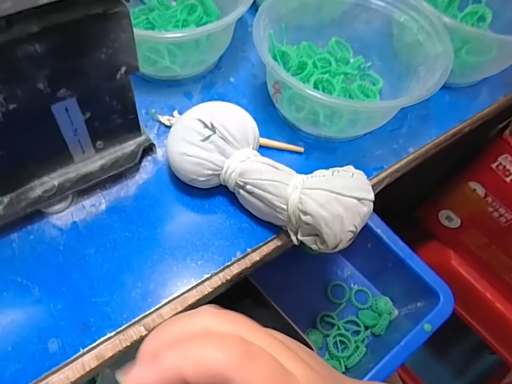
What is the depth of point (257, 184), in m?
0.221
